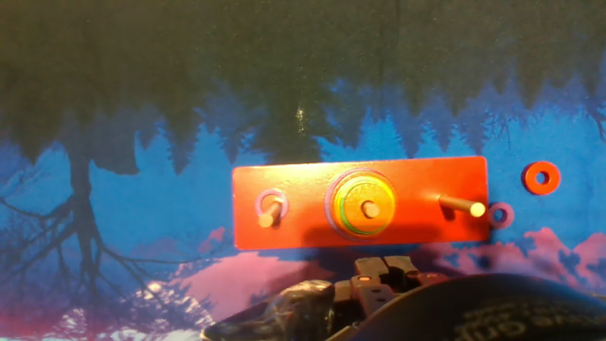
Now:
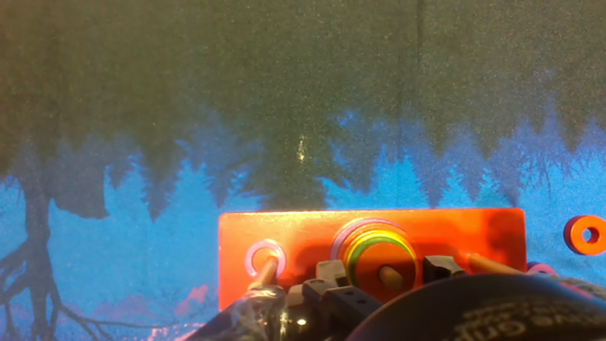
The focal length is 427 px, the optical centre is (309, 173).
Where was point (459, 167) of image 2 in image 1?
[432, 124]
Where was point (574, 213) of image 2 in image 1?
[529, 160]
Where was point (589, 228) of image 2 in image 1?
[542, 172]
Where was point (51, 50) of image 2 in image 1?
[84, 34]
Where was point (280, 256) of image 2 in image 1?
[284, 200]
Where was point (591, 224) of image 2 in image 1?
[543, 168]
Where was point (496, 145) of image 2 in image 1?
[464, 104]
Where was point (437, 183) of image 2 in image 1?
[414, 138]
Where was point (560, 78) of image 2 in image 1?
[518, 45]
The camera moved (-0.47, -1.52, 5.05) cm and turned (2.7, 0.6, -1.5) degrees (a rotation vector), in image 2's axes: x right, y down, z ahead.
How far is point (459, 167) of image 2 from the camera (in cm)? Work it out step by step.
In image 1: (432, 124)
Lens distortion: small
Without the rotation = (432, 124) rotated by (-2.7, -0.6, 1.5) degrees = (428, 148)
Disparity in x = 428 - 459 = -31 px
Pixels from centre = 428 - 309 = 119 px
Depth = (focal length × move right - pixels from centre × move ahead) / disparity = (427 × (-0.47) - 119 × 5.05) / (-31) = (-200.69 - 600.95) / (-31) = -801.64 / (-31) = 25.9 cm
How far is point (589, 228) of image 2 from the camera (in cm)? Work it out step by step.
In image 1: (542, 172)
Lens distortion: small
Without the rotation = (542, 172) rotated by (-2.7, -0.6, 1.5) degrees = (536, 198)
Disparity in x = 536 - 589 = -53 px
Pixels from centre = 536 - 309 = 227 px
Depth = (focal length × move right - pixels from centre × move ahead) / disparity = (427 × (-0.47) - 227 × 5.05) / (-53) = (-200.69 - 1146.35) / (-53) = -1347.04 / (-53) = 25.4 cm
